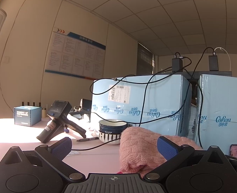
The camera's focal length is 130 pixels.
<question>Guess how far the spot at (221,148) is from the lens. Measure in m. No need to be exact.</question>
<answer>0.29 meters.</answer>
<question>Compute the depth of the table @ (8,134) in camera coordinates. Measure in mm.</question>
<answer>384 millimeters.</answer>
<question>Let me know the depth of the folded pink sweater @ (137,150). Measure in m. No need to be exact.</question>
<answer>0.25 meters.</answer>
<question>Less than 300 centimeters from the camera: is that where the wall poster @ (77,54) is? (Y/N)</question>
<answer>Y.</answer>
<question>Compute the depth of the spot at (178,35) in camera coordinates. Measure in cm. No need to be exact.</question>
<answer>284 centimeters.</answer>
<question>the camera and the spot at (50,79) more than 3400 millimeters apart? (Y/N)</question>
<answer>N.</answer>
